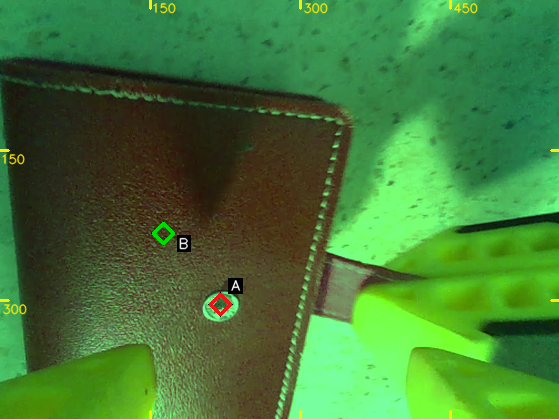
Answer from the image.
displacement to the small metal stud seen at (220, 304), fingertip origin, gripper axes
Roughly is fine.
0.02 meters left, then 0.00 meters up, then 0.02 meters forward
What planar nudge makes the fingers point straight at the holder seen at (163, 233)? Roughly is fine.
0.03 meters left, then 0.02 meters up
